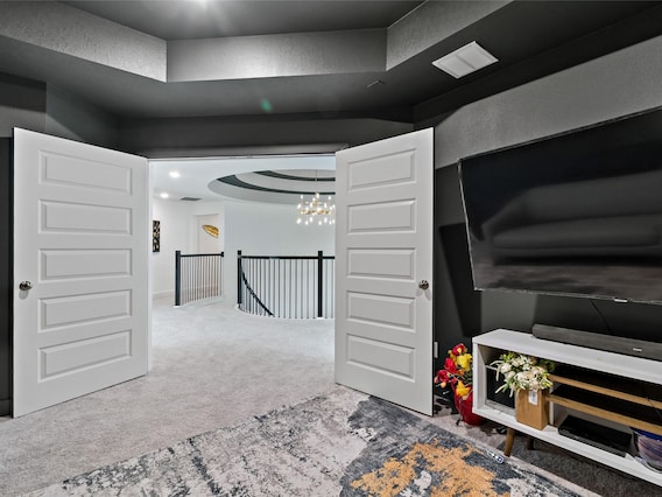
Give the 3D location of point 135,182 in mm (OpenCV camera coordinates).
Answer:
(-1691, -574, 3034)

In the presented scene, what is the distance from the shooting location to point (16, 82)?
2.49 meters

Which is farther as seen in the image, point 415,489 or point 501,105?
point 501,105

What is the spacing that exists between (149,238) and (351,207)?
1.89 m

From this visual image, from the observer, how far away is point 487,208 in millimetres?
1969

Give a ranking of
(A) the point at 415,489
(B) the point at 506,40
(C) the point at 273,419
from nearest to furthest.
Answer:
(A) the point at 415,489, (B) the point at 506,40, (C) the point at 273,419

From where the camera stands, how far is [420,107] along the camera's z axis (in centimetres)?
272

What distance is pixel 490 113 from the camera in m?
2.26

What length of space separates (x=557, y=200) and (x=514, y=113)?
0.77 meters

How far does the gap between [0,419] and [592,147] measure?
3884 mm

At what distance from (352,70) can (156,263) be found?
7.71 m

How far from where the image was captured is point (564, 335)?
1.73m

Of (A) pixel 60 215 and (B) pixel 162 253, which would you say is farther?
(B) pixel 162 253

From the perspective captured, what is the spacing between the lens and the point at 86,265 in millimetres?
2728

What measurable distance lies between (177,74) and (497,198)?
2.35 metres

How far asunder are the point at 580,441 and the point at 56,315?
11.1 feet

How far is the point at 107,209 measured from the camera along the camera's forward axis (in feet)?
9.33

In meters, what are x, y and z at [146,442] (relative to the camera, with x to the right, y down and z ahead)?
(-1.08, 1.14, 2.05)

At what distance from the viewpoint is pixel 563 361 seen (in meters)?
1.55

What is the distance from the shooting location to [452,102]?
248cm

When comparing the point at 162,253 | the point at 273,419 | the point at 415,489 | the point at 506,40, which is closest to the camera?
the point at 415,489

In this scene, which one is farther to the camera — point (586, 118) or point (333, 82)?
point (333, 82)

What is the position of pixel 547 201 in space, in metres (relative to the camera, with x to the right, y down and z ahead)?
(1.13, -0.25, 1.72)
